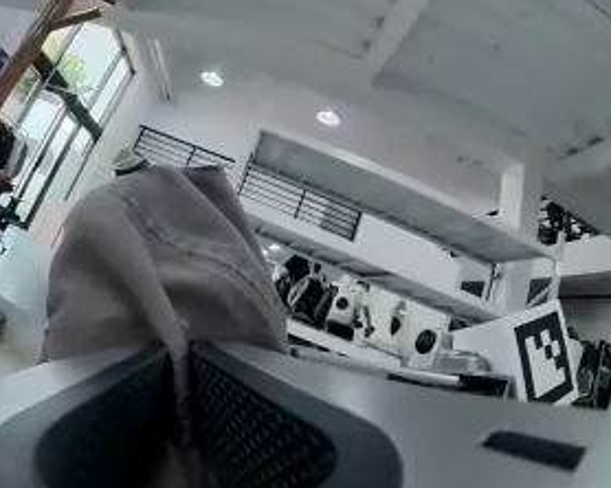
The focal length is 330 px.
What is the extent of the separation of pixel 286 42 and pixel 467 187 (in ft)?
18.686

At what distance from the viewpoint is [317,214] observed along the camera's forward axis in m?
8.779

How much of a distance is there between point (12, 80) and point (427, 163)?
7426mm

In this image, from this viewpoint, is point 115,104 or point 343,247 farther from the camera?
point 115,104

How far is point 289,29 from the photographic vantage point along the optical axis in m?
2.237

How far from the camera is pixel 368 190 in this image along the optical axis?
206.4 centimetres

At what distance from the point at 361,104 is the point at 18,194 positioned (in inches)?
181.50

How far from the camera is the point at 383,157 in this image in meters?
7.054

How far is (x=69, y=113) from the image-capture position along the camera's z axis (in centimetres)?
415.5

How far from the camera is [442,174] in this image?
6884 millimetres

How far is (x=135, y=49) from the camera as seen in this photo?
18.214 feet

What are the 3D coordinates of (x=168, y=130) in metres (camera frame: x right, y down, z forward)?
(-3.125, -2.661, 7.043)

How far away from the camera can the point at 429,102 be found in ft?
8.430

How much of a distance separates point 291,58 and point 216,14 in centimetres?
70.5

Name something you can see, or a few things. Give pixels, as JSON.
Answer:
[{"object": "cloth", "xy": [150, 262]}]

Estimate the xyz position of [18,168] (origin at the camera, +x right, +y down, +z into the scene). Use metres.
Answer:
(-3.834, -0.932, 3.294)

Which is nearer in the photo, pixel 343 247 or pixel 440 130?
pixel 343 247

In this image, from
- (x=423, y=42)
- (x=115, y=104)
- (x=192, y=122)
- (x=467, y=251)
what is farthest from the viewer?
(x=192, y=122)
